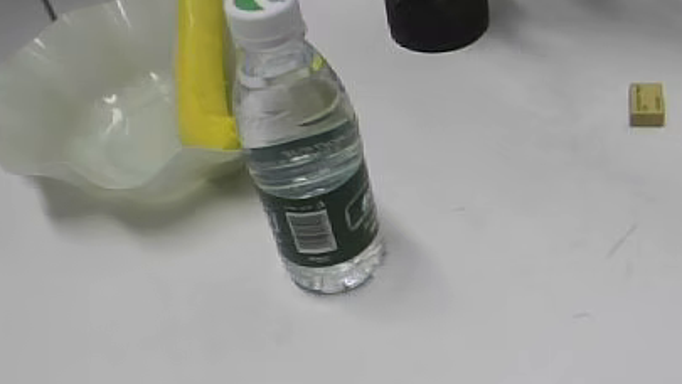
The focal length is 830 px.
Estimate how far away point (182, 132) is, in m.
0.533
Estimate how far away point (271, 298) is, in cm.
46.8
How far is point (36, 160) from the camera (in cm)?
51.7
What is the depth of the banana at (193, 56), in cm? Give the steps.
Actual size ≈ 3.3 cm
Edge pixels: (175, 58), (225, 54)
Apparent size = √((225 − 175)² + (58 − 54)²) = 50 px
Depth = focal length × actual size ÷ apparent size = 830 × 3.3 ÷ 50 = 54.8 cm
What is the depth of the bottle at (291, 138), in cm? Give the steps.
Actual size ≈ 5.4 cm
Edge pixels: (244, 150), (356, 122)
Apparent size = √((356 − 244)² + (150 − 122)²) = 115 px
Depth = focal length × actual size ÷ apparent size = 830 × 5.4 ÷ 115 = 39.0 cm
